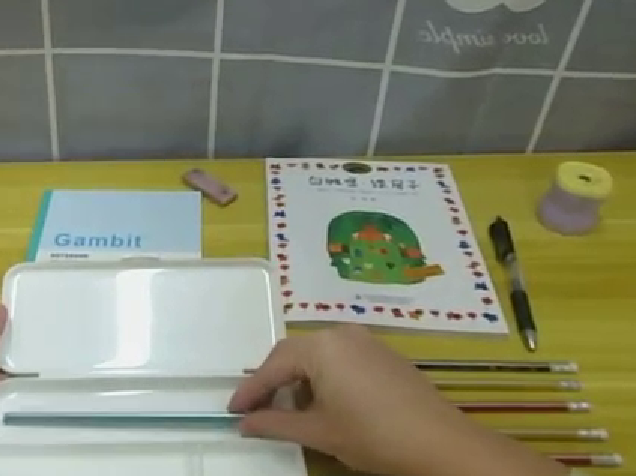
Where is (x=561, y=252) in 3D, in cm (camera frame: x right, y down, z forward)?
(19.1, 0.9, 62.6)

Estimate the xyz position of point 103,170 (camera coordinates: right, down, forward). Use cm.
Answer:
(-20.3, -6.9, 64.7)

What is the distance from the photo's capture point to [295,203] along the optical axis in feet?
2.06

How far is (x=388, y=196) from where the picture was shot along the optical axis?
0.65m

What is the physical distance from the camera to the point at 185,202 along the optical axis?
622 millimetres

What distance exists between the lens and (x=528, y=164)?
714 mm

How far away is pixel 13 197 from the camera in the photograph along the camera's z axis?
23.66 inches

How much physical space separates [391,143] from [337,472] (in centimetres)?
35.6

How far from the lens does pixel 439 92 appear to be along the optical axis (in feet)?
2.19

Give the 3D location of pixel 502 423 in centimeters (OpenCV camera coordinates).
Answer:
(11.1, 12.7, 50.1)

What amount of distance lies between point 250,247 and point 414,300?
133mm

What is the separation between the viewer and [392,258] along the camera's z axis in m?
0.60

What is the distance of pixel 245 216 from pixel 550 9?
12.79 inches

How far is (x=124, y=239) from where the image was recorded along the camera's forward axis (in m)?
0.58

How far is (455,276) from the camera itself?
0.59 metres

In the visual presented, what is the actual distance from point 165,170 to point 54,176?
10.8 cm
